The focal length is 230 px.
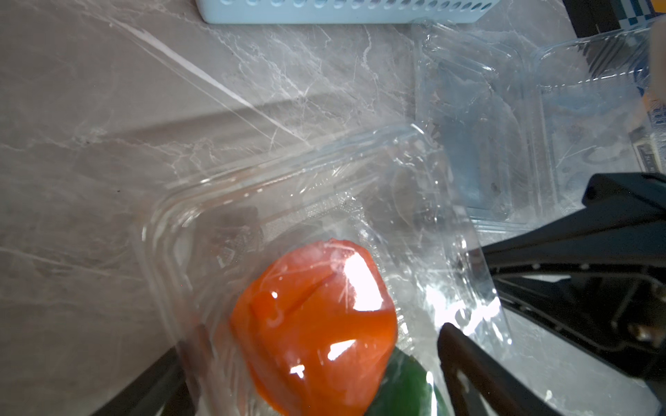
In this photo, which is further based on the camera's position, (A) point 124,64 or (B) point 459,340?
(A) point 124,64

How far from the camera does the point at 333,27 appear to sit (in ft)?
0.593

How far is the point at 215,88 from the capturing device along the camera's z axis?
0.467 feet

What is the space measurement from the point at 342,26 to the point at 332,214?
141mm

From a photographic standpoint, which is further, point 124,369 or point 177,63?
point 177,63

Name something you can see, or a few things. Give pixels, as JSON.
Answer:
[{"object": "lid", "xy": [469, 295]}, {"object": "orange", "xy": [313, 323]}]

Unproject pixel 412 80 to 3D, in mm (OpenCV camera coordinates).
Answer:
(75, -102, 203)

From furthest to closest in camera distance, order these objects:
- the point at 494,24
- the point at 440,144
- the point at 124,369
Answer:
the point at 494,24, the point at 440,144, the point at 124,369

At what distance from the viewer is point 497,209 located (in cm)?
22.1

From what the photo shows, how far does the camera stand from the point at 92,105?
0.391 feet

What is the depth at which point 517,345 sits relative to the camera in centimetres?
20.5

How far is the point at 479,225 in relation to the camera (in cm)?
20.8

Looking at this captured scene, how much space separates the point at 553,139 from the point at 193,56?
1.226 feet

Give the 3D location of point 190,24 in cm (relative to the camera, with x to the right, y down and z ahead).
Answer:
(-8.4, -10.4, 14.2)

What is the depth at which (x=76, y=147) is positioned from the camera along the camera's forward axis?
0.376ft

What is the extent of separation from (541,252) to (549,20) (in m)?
0.378

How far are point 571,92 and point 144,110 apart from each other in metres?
0.467

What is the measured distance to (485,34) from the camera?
0.834ft
